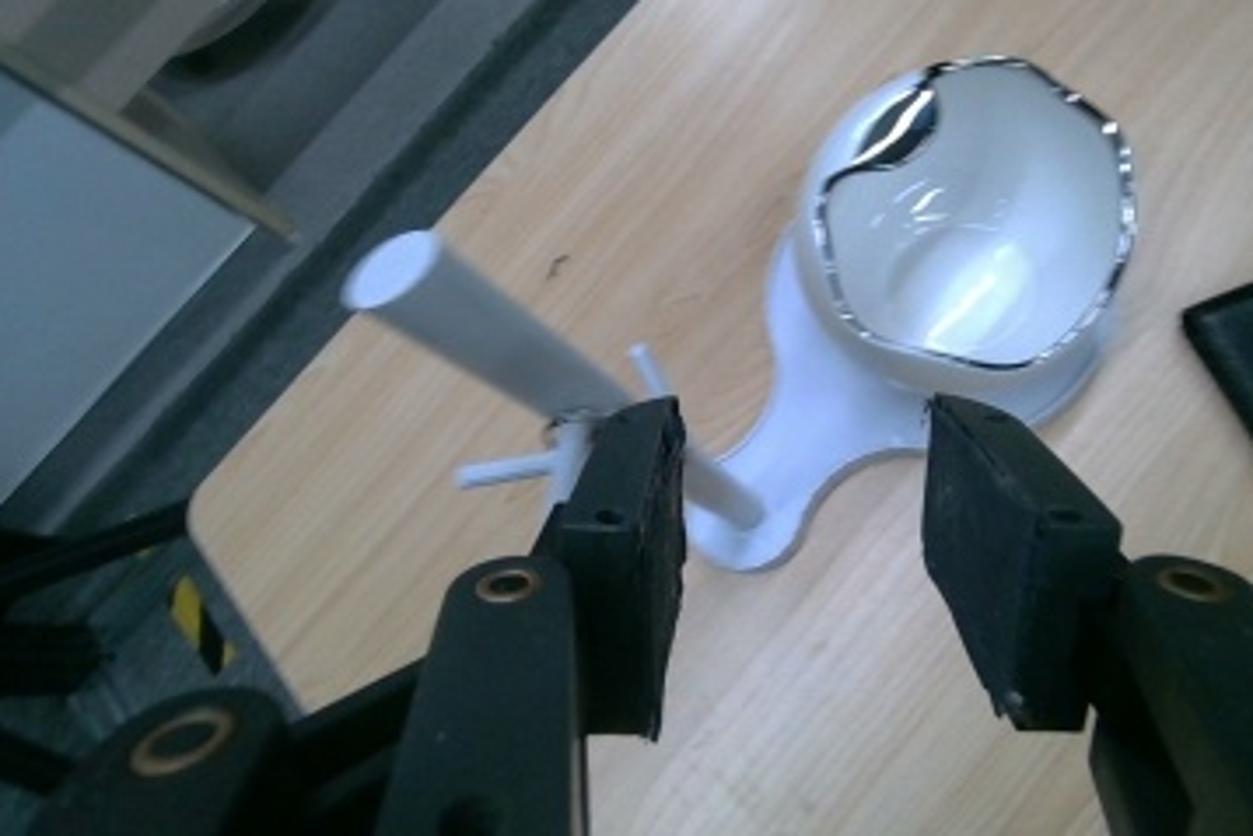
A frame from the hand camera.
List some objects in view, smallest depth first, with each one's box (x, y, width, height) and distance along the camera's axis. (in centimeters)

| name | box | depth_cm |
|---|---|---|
| white ceramic cup | [794, 59, 340, 364] | 37.0 |
| white mug tree stand | [343, 59, 791, 511] | 37.0 |

